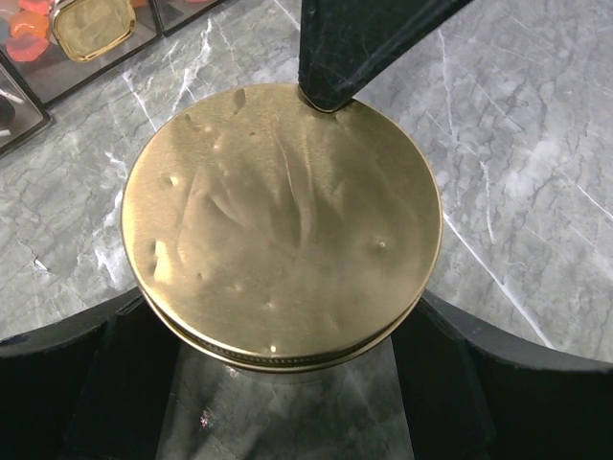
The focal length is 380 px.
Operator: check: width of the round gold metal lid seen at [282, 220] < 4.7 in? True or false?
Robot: true
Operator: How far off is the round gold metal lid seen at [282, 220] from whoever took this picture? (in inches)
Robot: It's 3.7 in away.
